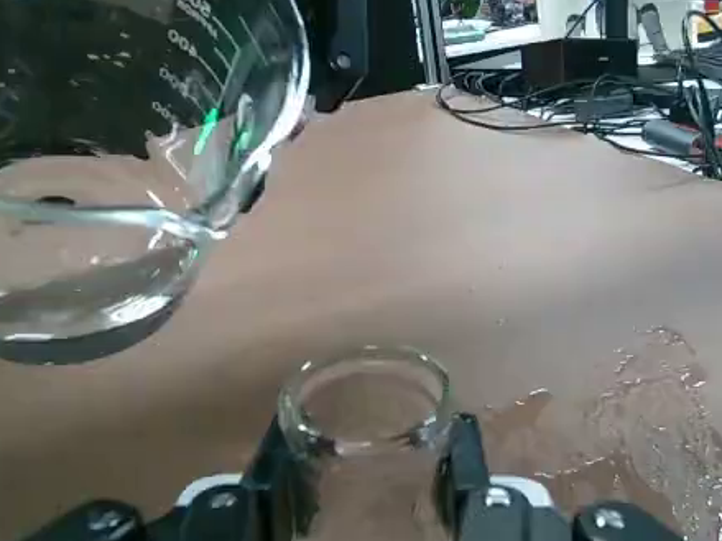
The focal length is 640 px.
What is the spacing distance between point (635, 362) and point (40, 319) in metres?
0.310

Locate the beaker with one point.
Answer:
(66, 129)

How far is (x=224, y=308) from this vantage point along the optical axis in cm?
52.2

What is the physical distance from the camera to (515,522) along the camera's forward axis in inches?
4.12

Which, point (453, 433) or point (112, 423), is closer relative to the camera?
point (453, 433)

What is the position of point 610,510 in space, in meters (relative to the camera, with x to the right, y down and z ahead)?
(0.042, 0.040, 0.107)

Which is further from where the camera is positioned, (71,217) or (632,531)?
(71,217)

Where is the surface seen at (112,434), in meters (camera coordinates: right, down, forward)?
(-0.145, 0.096, 0.392)

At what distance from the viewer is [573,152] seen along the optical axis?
2.481 ft

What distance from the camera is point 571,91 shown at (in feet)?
3.159

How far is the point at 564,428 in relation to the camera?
0.323 metres

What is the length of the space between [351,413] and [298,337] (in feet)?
0.957

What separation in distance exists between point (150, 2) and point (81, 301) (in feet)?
0.388

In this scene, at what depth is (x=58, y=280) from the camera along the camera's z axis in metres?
0.164

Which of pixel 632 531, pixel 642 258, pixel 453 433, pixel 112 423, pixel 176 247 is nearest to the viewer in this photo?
pixel 632 531

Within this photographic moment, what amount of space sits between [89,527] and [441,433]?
71 millimetres

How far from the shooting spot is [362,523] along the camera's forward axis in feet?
0.480

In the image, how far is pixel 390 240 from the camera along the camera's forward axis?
1.939 ft
